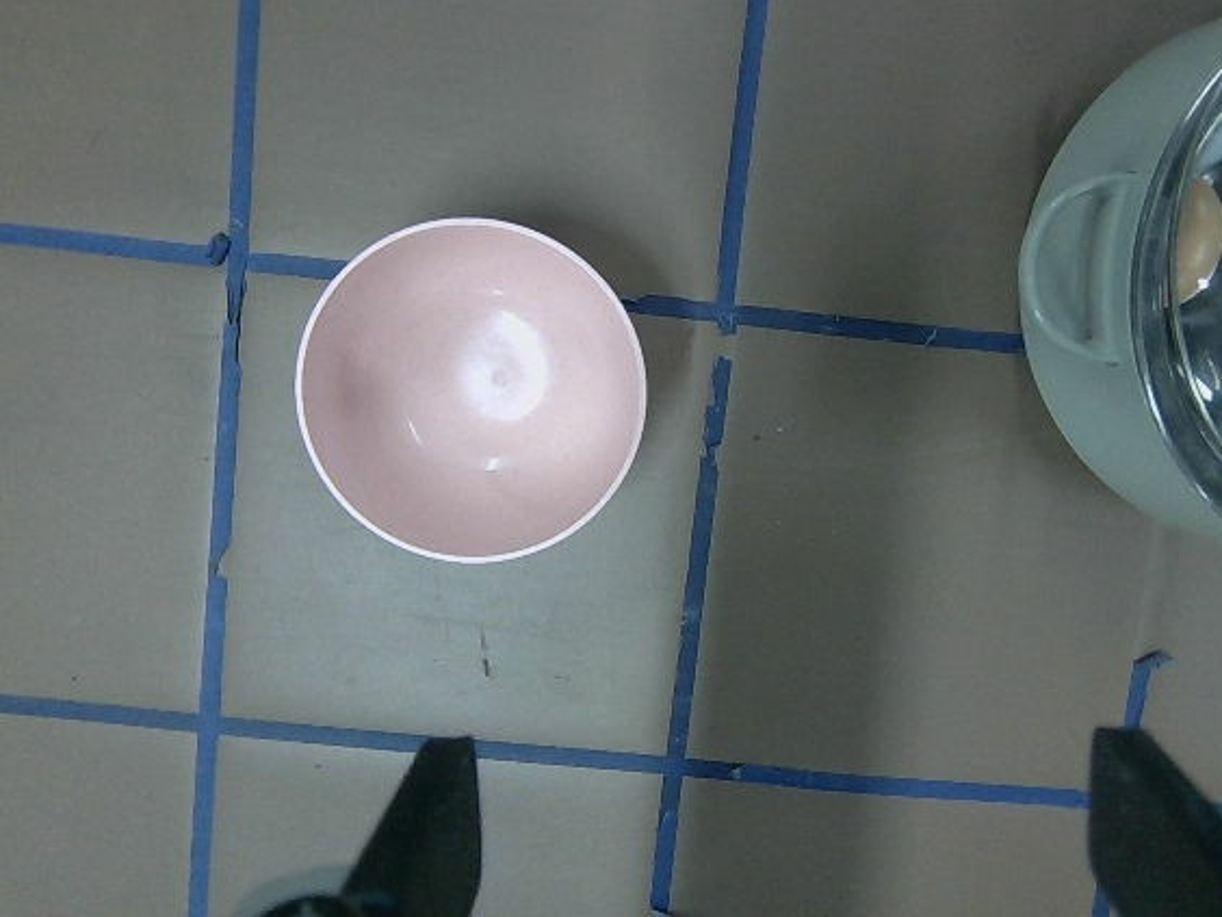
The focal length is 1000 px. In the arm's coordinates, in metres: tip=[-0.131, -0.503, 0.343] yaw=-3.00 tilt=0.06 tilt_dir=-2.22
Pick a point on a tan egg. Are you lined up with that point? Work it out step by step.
Tan egg: at (1201, 222)
Where the gripper would land: (700, 465)
Offset right in the picture ≈ 0.212 m
Offset up in the picture ≈ 0.110 m
Picture right, in the arm's axes = (cos(yaw), sin(yaw)) = (cos(-3.00), sin(-3.00)) = (-0.990, -0.141)
Picture up, in the arm's axes = (-sin(yaw), cos(yaw)) = (0.141, -0.990)
Move = offset right · picture right + offset up · picture up = 0.212 · (-0.990, -0.141) + 0.110 · (0.141, -0.990) = (-0.194, -0.139) m
New position = tip + move = (-0.131, -0.503) + (-0.194, -0.139) = (-0.325, -0.642) m
Length of the move = √((-0.194)² + (-0.139)²) = 0.239 m
Lined up (within 0.02 m)? 0.239 ≥ 0.02, so no
